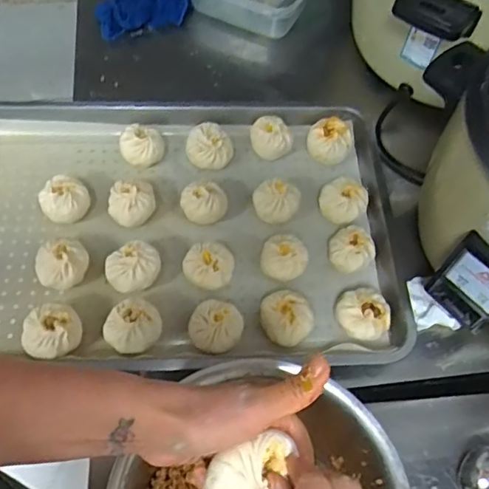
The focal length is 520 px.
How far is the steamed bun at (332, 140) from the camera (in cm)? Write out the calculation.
Edges: (329, 116), (329, 165)
Actual span ≈ 7.0 cm
Span in the image = 165 - 116 = 49 px
Distance from the camera = focal length × actual span / span in the image = 520 × 7.0 / 49 = 74.3 cm
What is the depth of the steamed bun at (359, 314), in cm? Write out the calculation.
Edges: (334, 314), (390, 314)
Actual span ≈ 6.7 cm
Span in the image = 390 - 334 = 56 px
Distance from the camera = focal length × actual span / span in the image = 520 × 6.7 / 56 = 62.2 cm
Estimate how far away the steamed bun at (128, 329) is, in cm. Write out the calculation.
Edges: (102, 326), (162, 326)
Actual span ≈ 6.9 cm
Span in the image = 162 - 102 = 60 px
Distance from the camera = focal length × actual span / span in the image = 520 × 6.9 / 60 = 59.8 cm
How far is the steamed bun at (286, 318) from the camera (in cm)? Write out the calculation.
Edges: (287, 289), (287, 347)
Actual span ≈ 6.9 cm
Span in the image = 347 - 289 = 58 px
Distance from the camera = focal length × actual span / span in the image = 520 × 6.9 / 58 = 61.9 cm
